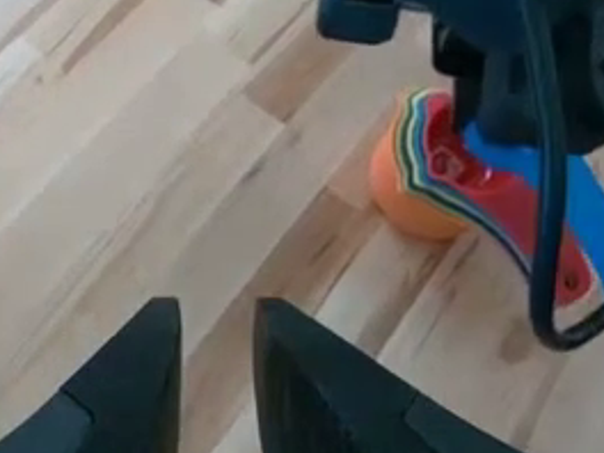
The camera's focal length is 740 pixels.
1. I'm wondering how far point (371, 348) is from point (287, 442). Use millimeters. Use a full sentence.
distance from point (287, 442) to point (371, 348) is roughly 383 mm
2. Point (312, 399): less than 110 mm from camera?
Yes.
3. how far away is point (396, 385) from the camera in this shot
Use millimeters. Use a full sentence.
Seen from the camera, point (396, 385) lies at a depth of 81 mm.
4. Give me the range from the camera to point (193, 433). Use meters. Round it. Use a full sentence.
The camera sees point (193, 433) at a depth of 0.42 m.
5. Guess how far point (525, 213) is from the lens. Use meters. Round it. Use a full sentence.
From the viewpoint of this photo, point (525, 213) is 0.45 m away.
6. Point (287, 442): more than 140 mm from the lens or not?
No.
